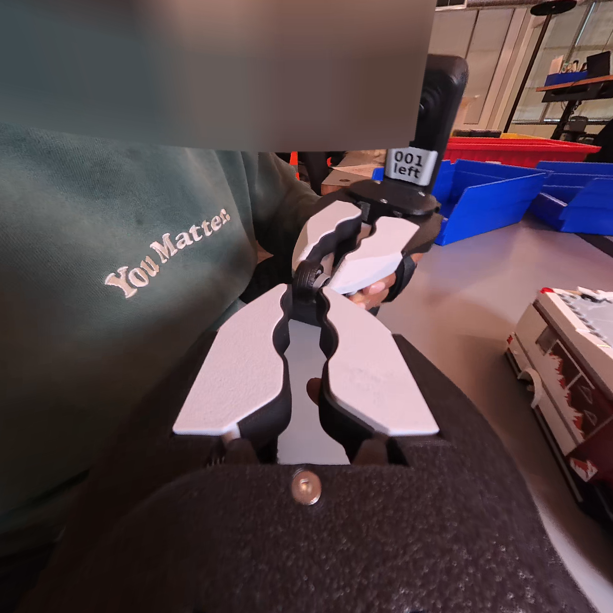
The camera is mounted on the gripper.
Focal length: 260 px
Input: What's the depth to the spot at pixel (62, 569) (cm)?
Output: 4.3 centimetres
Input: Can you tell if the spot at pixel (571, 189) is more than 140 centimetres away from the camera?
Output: nope
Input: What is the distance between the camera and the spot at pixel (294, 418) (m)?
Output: 0.203 metres
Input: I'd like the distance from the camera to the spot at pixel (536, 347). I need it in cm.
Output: 21.5 centimetres
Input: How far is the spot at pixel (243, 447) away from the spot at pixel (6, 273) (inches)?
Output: 5.8 inches
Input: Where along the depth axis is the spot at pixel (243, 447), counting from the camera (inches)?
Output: 2.3 inches
